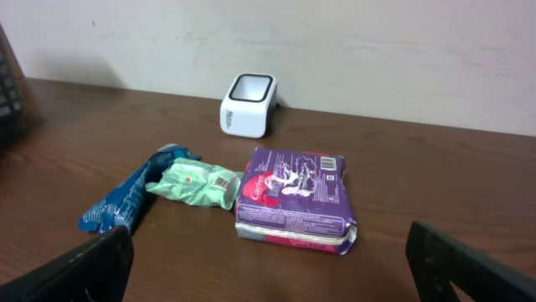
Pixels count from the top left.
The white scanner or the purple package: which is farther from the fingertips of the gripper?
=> The white scanner.
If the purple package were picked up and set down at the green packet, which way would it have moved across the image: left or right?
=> Left.
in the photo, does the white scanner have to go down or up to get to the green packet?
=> Down.
